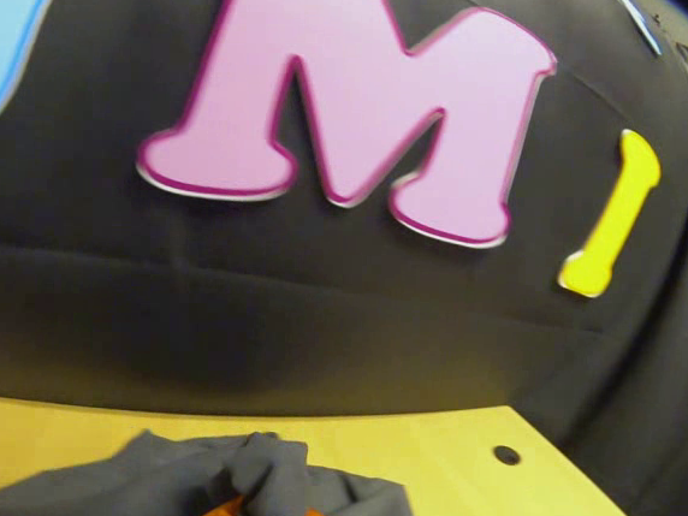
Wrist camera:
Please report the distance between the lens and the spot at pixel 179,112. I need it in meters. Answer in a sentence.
The spot at pixel 179,112 is at a depth of 0.243 meters.

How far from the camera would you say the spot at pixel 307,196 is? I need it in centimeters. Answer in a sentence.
The spot at pixel 307,196 lies at roughly 30.5 centimeters from the camera.

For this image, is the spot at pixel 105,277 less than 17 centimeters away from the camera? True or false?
False

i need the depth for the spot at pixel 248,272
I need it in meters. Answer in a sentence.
From the viewpoint of this photo, the spot at pixel 248,272 is 0.320 meters away.

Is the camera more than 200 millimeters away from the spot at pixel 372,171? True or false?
True

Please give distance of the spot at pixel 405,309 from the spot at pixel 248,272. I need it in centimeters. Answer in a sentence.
The spot at pixel 405,309 and the spot at pixel 248,272 are 17.2 centimeters apart.

